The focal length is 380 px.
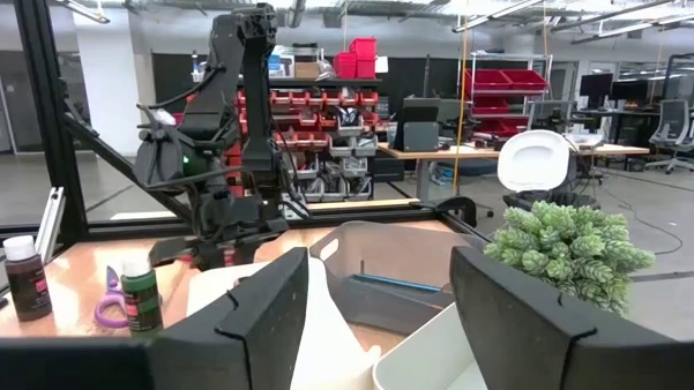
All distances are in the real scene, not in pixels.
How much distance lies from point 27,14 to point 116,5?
474.4cm

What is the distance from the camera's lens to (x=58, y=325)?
0.427m

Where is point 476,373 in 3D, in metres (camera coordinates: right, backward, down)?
(0.122, -0.349, 0.168)

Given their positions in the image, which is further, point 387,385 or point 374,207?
point 374,207

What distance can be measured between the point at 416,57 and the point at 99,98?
3.983 meters

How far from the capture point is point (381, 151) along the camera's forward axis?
244.1cm

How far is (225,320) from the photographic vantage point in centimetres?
6.2

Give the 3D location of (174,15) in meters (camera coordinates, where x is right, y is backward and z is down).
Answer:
(-2.094, -4.465, -2.183)

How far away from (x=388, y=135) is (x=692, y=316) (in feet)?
6.311

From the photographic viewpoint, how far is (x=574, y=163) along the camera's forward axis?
2244 mm

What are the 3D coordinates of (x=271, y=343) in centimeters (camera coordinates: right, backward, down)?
(-1.4, -7.0, 2.8)

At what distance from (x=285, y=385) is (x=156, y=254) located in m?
0.438

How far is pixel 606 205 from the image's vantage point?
3697 millimetres

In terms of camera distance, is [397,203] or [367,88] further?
[367,88]

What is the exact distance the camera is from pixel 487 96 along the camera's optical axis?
4.515 metres

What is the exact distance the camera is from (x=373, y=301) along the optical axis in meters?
0.455

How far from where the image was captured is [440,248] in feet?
1.643

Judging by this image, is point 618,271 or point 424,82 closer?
point 618,271

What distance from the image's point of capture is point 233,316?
6.3cm

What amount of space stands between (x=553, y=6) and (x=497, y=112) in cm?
170.2

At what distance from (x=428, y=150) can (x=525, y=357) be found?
7.645ft

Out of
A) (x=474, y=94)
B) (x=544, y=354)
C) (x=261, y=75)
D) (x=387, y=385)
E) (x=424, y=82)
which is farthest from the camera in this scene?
(x=424, y=82)

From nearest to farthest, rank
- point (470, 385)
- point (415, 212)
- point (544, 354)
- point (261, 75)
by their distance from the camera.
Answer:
point (544, 354) < point (470, 385) < point (261, 75) < point (415, 212)
